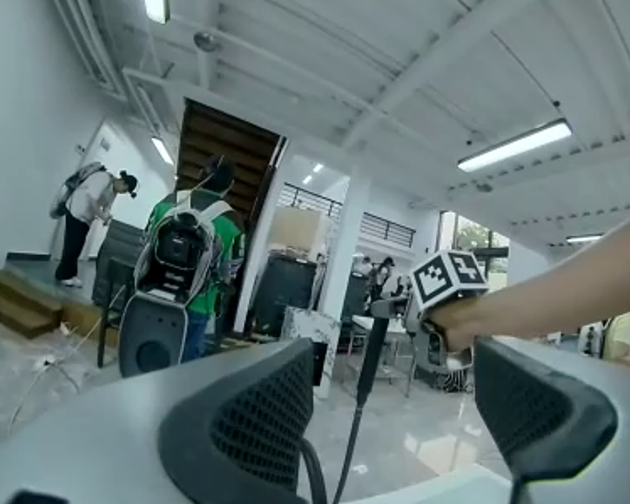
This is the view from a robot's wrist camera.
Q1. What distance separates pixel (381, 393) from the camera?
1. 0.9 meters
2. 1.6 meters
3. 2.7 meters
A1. 3.

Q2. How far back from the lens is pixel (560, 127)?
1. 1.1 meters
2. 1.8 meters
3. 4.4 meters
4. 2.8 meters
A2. 1.

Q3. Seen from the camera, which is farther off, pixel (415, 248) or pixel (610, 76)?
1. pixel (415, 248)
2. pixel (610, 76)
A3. 1.

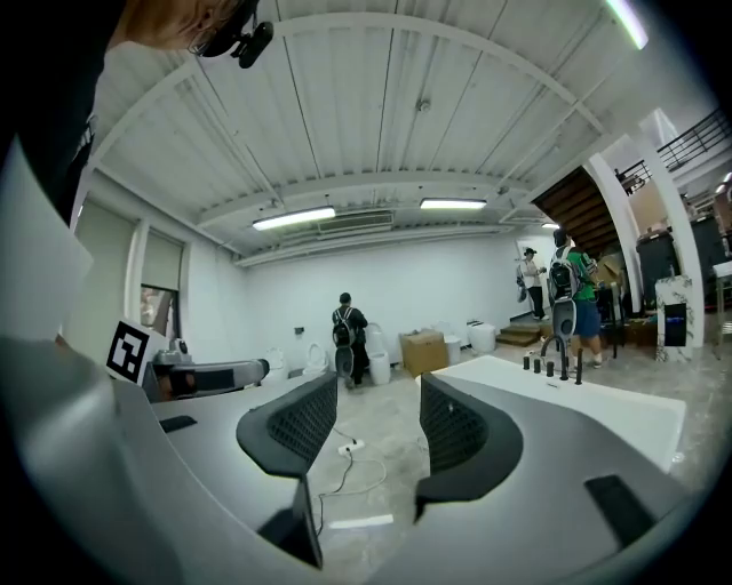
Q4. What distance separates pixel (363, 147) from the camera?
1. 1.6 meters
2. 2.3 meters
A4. 1.

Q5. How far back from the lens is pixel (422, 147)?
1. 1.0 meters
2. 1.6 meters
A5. 2.

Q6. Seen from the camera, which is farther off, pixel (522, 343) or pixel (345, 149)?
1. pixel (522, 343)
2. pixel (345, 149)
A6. 1.

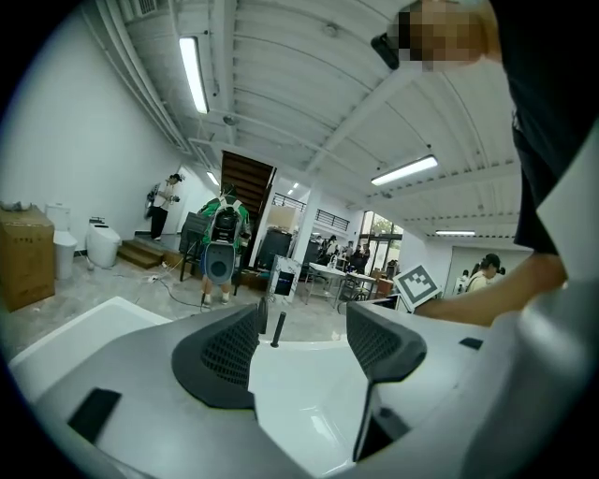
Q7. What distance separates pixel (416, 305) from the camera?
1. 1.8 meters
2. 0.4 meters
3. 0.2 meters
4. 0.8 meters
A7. 3.

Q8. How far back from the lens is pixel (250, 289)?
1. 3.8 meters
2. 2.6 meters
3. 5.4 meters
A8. 2.

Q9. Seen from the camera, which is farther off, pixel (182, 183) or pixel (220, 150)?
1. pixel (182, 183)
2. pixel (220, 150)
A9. 1.

